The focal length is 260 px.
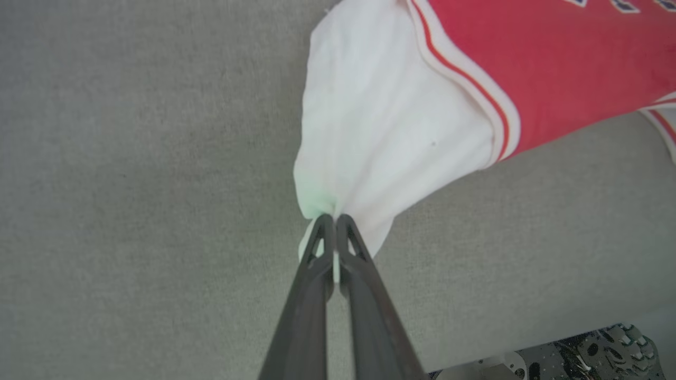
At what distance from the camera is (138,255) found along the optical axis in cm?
16.3

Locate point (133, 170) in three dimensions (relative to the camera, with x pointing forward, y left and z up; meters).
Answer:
(0.163, 0.129, 0.008)

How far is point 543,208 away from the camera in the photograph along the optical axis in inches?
7.44

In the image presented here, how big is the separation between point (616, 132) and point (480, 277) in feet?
0.52

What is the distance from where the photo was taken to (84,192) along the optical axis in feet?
0.53

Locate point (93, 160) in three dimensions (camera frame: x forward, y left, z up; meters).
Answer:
(0.162, 0.156, 0.014)

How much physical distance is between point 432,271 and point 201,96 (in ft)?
0.64

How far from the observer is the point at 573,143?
18.8cm

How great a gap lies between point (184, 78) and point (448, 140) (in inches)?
6.58

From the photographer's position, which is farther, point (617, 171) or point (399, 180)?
point (617, 171)

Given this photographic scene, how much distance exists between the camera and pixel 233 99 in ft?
0.55

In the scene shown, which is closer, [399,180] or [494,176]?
[399,180]

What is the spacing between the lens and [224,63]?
0.17 metres

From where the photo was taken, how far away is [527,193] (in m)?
0.19

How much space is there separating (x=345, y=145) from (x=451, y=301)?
0.14 m

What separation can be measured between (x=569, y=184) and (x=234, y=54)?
258 millimetres

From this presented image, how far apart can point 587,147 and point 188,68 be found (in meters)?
0.29

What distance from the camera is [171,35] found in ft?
0.53

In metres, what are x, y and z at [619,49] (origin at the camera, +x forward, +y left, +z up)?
(0.162, -0.192, 0.090)

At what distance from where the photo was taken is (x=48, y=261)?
0.16 m
